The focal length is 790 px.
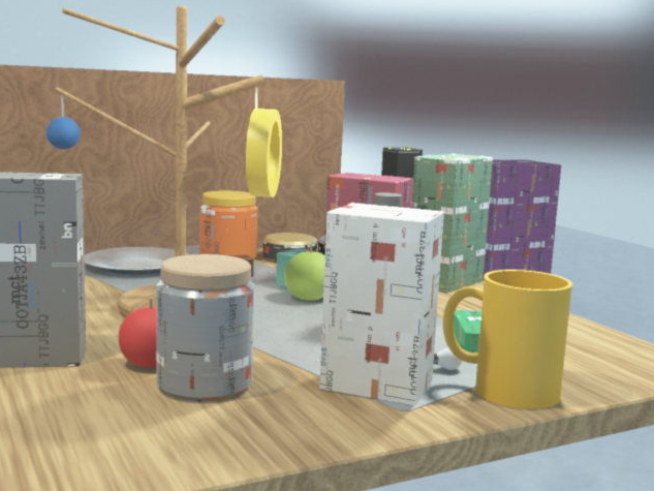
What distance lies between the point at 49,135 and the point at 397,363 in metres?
0.54

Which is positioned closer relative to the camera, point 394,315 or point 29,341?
point 394,315

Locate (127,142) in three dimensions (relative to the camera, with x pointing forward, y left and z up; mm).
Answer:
(1355, 341, 177)

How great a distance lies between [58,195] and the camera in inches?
28.20

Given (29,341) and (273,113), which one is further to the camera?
(273,113)

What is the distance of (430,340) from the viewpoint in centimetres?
71.7

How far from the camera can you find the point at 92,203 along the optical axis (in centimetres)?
134.8

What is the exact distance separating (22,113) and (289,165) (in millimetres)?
482

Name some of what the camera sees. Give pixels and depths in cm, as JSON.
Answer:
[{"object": "jar", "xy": [228, 223], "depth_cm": 117.5}, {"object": "can", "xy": [286, 244], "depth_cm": 120.8}, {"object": "box", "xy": [380, 301], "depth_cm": 68.0}, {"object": "bulb", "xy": [446, 360], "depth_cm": 76.8}]

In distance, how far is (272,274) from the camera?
1142mm

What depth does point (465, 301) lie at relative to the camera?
104.2 centimetres

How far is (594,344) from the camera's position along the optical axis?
0.88 meters

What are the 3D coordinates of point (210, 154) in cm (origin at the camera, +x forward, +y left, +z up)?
(142.7, 21.0, 16.4)

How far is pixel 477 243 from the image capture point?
1.13 meters

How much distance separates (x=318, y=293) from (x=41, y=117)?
1.976 feet

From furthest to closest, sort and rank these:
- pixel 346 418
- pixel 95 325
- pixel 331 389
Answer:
pixel 95 325 → pixel 331 389 → pixel 346 418

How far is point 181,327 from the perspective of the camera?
2.177ft

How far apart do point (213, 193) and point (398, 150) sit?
0.950 ft
